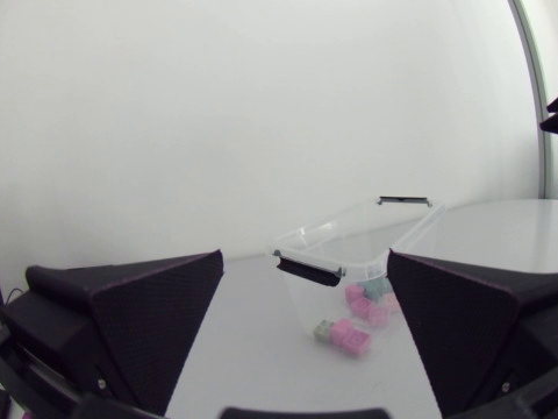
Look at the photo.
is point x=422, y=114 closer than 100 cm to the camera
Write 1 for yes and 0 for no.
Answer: 1
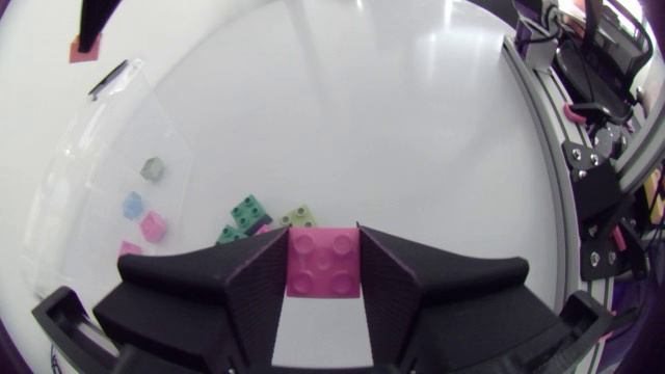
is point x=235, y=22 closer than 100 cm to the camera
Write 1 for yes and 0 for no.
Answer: 1
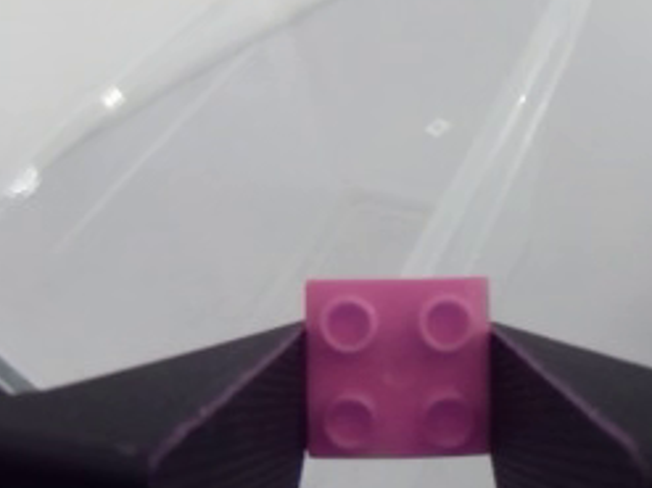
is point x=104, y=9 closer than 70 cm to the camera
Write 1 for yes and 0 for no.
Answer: 1
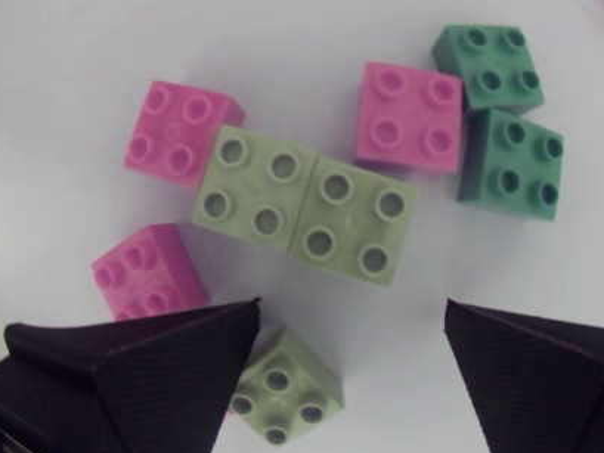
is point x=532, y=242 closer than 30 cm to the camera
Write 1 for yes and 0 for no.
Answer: 1
